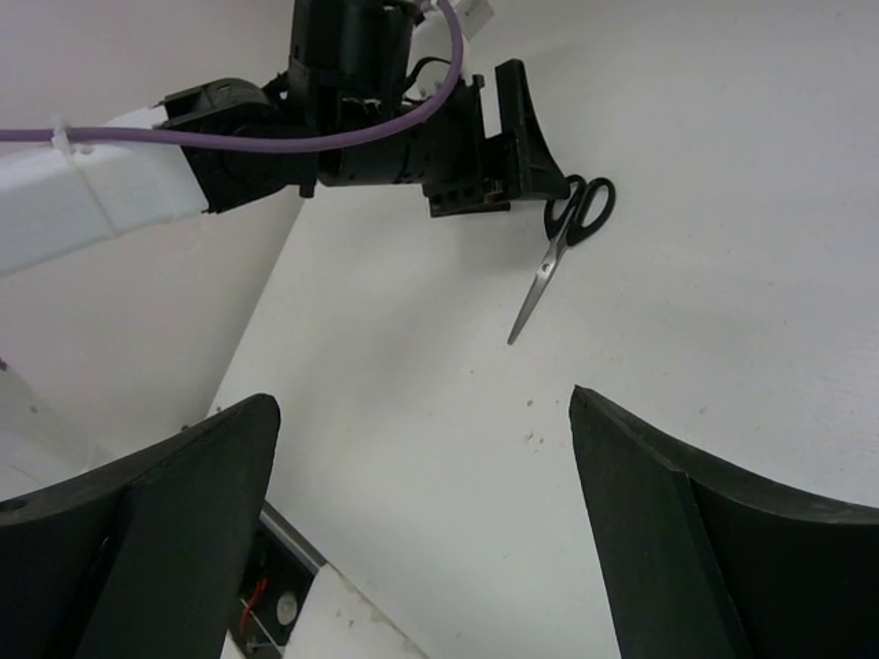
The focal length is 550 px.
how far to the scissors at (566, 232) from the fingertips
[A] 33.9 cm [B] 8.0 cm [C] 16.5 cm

A

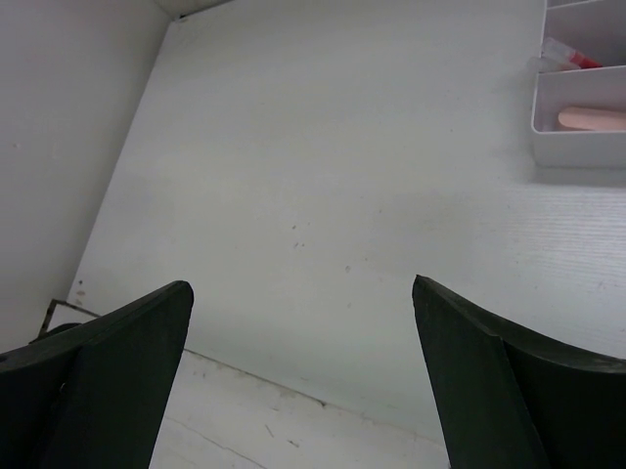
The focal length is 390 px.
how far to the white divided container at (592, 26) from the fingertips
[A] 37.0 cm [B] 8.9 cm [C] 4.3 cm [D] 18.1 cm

A

